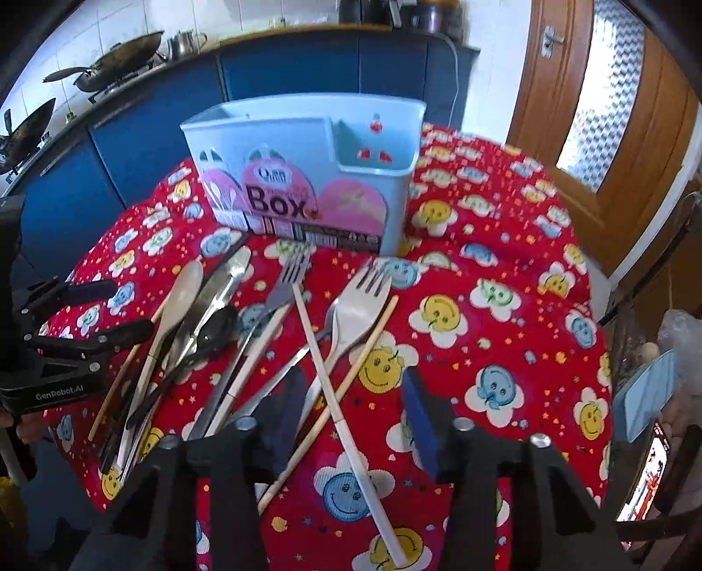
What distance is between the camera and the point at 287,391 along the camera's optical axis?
0.315 ft

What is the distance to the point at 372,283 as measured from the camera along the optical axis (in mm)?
173

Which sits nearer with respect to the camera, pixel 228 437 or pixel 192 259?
pixel 228 437

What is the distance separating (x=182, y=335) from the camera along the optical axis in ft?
0.533

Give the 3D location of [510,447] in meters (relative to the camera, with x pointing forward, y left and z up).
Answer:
(0.066, -0.051, -0.045)

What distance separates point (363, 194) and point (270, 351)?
118 mm

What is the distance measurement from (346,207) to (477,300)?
0.371 feet

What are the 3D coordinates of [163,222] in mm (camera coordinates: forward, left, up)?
(247, 219, 96)

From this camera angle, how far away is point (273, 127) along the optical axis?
0.137 metres

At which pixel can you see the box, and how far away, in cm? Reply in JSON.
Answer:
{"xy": [306, 175], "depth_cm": 16.4}

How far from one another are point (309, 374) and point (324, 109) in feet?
0.649

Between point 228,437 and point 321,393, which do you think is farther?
point 321,393

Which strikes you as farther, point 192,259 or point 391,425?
point 192,259

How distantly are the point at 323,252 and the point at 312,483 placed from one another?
0.533 ft

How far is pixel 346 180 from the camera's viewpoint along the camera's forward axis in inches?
6.33

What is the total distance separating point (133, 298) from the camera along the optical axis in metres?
0.190

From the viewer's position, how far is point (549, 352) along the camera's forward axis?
153 millimetres

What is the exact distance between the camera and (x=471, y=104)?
1.064 m
